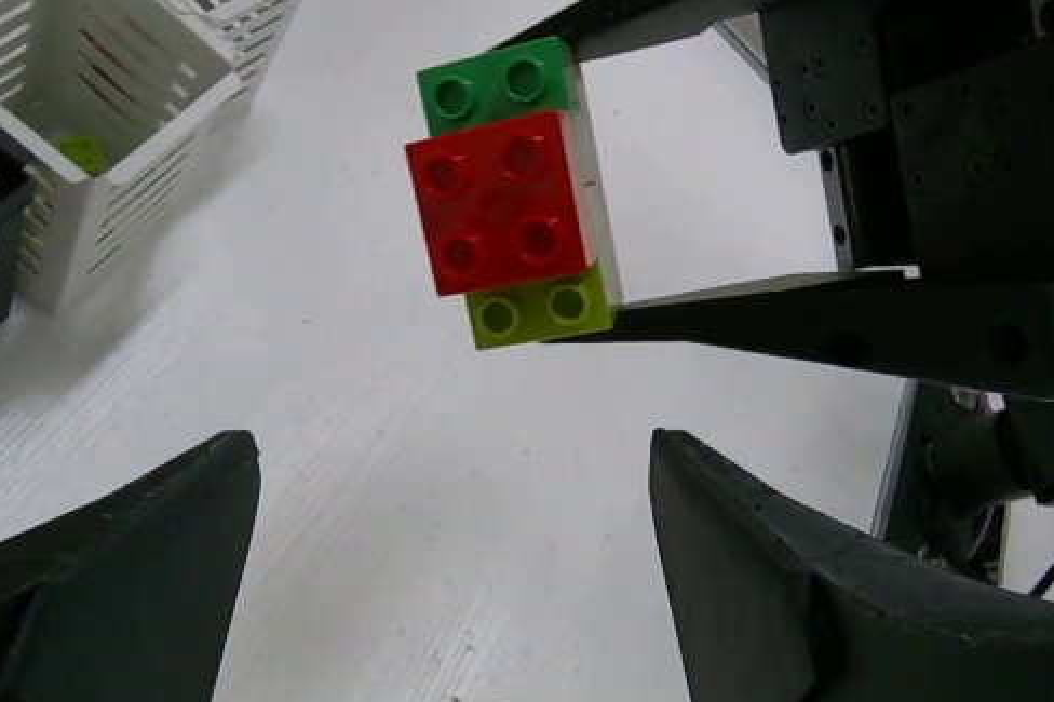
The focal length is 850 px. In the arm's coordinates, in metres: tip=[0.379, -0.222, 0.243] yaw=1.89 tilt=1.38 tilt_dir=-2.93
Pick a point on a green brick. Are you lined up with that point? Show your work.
Green brick: at (525, 78)
Where the gripper would land if lowered straight down: (184, 630)
Error right in the picture ≈ 0.009 m
Error up in the picture ≈ 0.078 m
Picture right, in the arm's axes = (cos(yaw), sin(yaw)) = (cos(1.89), sin(1.89)) = (-0.314, 0.949)
Picture up, in the arm's axes = (-sin(yaw), cos(yaw)) = (-0.949, -0.314)
Move = error right × picture right + error up × picture up = 0.009 × (-0.314, 0.949) + 0.078 × (-0.949, -0.314) = (-0.077, -0.016) m
New position = tip + move = (0.379, -0.222) + (-0.077, -0.016) = (0.302, -0.238) m
Distance to move = √((-0.077)² + (-0.016)²) = 0.079 m
Lined up (within 0.02 m)? 0.079 ≥ 0.02, so no
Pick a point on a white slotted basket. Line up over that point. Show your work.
White slotted basket: at (39, 29)
Where the gripper would land if lowered straight down: (184, 630)
Error right in the picture ≈ -0.101 m
Error up in the picture ≈ 0.211 m
Picture right, in the arm's axes = (cos(yaw), sin(yaw)) = (cos(1.89), sin(1.89)) = (-0.314, 0.949)
Picture up, in the arm's axes = (-sin(yaw), cos(yaw)) = (-0.949, -0.314)
Move = error right × picture right + error up × picture up = -0.101 × (-0.314, 0.949) + 0.211 × (-0.949, -0.314) = (-0.169, -0.162) m
New position = tip + move = (0.379, -0.222) + (-0.169, -0.162) = (0.210, -0.384) m
Distance to move = √((-0.169)² + (-0.162)²) = 0.234 m
Already lined up (within 0.02 m)? 0.234 ≥ 0.02, so no
